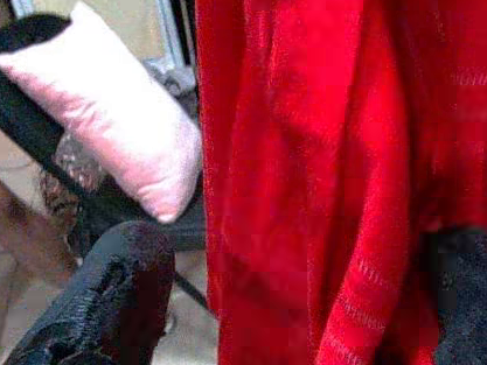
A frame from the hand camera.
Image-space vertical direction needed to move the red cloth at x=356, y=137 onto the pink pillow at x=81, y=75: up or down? up
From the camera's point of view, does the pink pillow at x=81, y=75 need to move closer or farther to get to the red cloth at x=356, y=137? closer
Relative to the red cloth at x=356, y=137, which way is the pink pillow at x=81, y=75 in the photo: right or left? left
